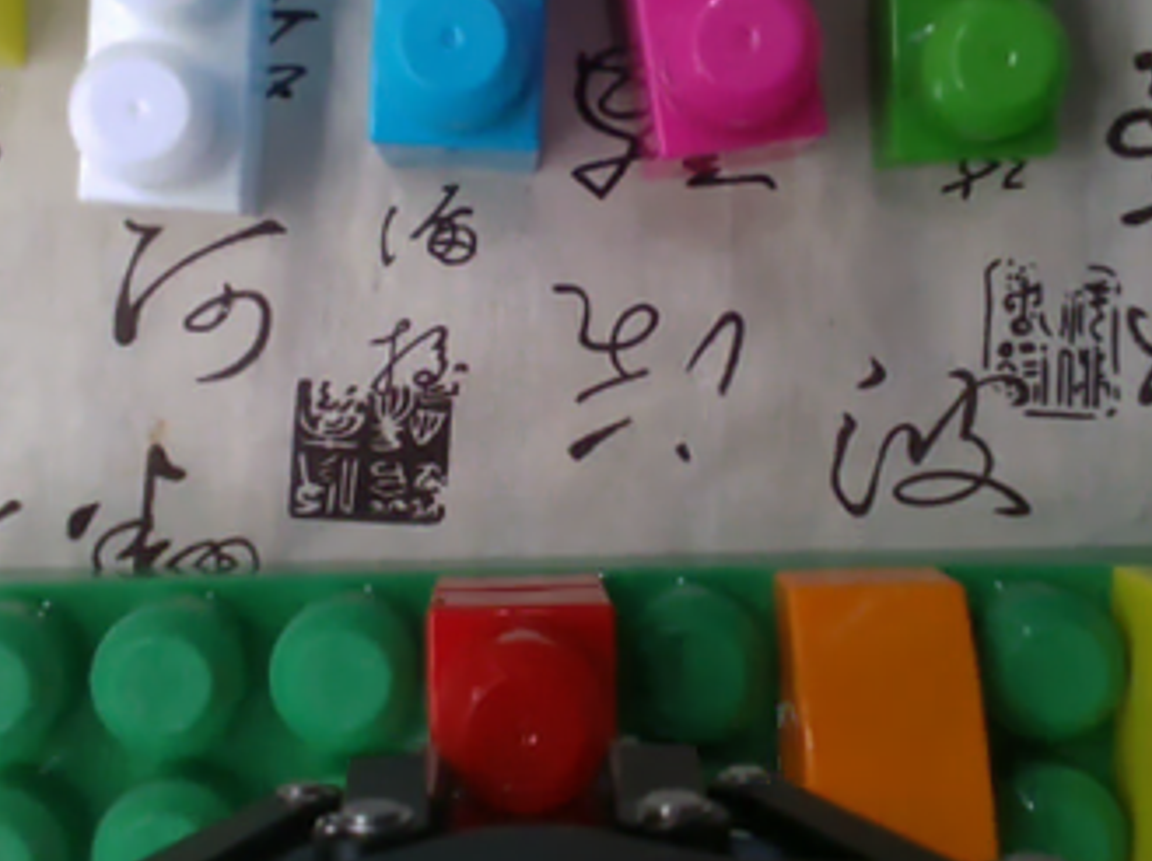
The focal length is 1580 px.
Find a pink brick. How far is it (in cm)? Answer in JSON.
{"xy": [726, 29], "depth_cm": 26.3}
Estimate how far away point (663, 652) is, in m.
0.28
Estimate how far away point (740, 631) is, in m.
0.28
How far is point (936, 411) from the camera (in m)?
0.32
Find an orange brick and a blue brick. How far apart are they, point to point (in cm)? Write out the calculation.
Orange brick: pixel (880, 740), depth ≈ 26.7 cm
Blue brick: pixel (467, 117), depth ≈ 27.0 cm
Offset in the image plane ≈ 12.6 cm
Depth offset = 27.0 - 26.7 = 0.3 cm
Straight-line distance = √(offset in the image plane² + depth offset²) = √(12.6² + 0.3²) = 12.6 cm
